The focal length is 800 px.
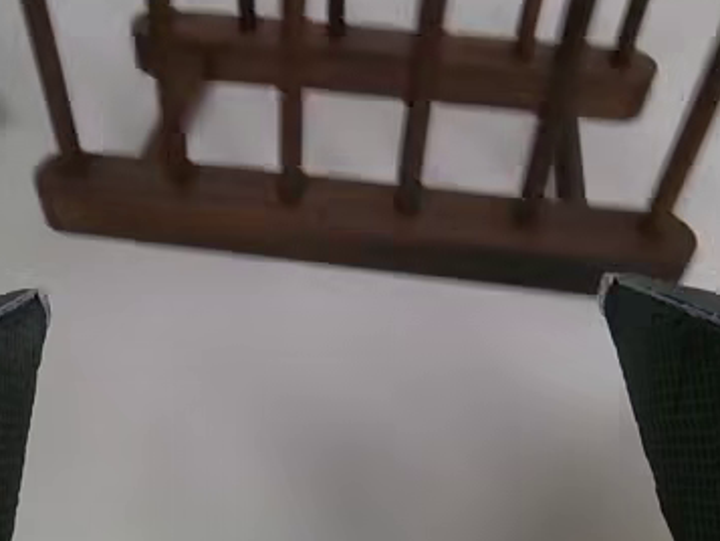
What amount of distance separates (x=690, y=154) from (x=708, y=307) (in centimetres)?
15.3

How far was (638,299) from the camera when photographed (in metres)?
0.099

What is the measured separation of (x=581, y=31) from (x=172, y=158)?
0.125 metres

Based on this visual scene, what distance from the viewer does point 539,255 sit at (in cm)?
25.0

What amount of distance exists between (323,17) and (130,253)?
0.179 meters

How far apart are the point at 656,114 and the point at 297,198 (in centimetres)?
16.4

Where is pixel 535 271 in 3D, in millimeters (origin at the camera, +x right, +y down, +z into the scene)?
(53, 0, 254)

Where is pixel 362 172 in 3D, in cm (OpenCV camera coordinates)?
(0.0, -3.7, 30.3)

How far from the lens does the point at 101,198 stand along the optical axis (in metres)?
0.253

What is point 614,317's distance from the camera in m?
0.106

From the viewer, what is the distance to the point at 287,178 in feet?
0.812

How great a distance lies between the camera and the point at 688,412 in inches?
3.44

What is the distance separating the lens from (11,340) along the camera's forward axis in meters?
0.082

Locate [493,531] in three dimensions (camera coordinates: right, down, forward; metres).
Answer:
(0.032, 0.064, 0.200)

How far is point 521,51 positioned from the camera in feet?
1.055

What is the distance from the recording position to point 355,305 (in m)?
0.250

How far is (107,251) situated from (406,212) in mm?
101
